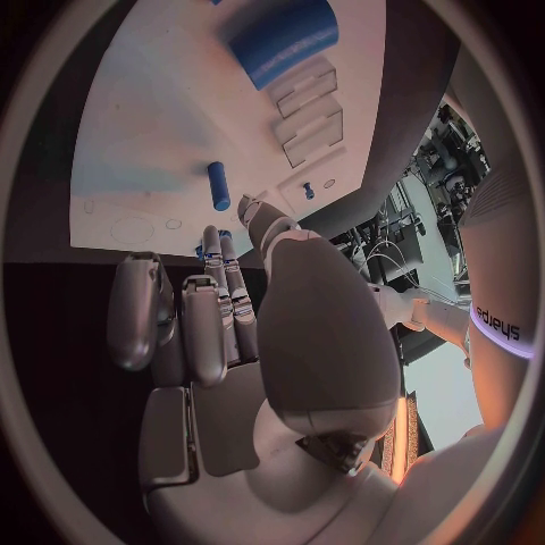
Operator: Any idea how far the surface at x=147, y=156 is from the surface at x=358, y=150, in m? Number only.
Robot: 0.276
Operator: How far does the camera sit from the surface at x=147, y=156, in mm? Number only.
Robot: 95
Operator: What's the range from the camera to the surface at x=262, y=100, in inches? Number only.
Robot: 3.9
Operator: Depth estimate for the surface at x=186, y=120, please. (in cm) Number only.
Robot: 9.0
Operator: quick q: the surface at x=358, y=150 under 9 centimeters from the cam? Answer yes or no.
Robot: no
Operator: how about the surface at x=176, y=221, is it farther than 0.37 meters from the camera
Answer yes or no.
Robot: no
